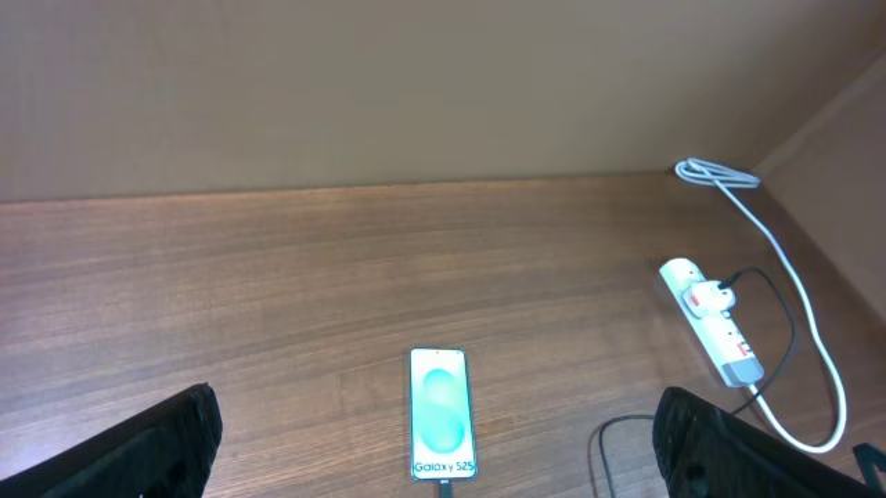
(1) Estimate how much forward motion is left before the fingertips come level with the phone. Answer in m.
Solution: 0.268
(2) Sideways and up-down adjustment to point the claw at the phone? Answer in m. Count right and up as positive.
Solution: (0.002, -0.335)
